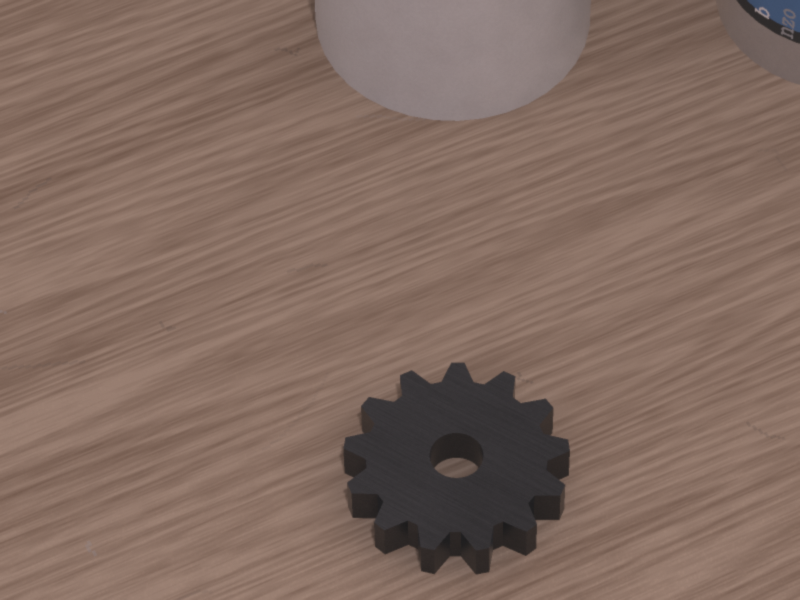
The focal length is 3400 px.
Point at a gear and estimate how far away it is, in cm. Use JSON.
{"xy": [468, 502], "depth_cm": 75.1}
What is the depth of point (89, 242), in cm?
80.8
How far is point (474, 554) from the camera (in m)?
0.746
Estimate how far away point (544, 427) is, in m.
0.767
